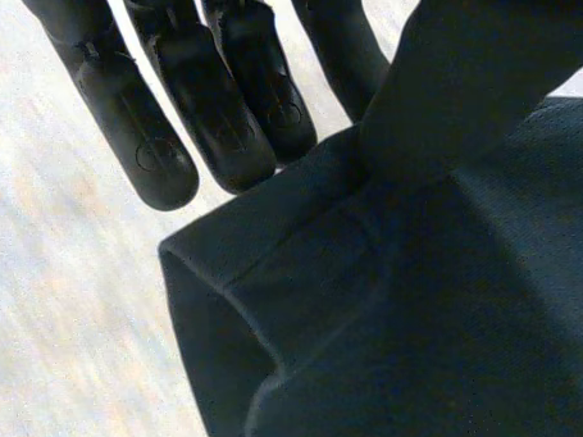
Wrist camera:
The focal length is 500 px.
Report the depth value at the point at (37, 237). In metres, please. It's 0.550 metres away.
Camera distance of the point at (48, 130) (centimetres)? Looks like 56.6 centimetres.
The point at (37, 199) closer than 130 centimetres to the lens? Yes.
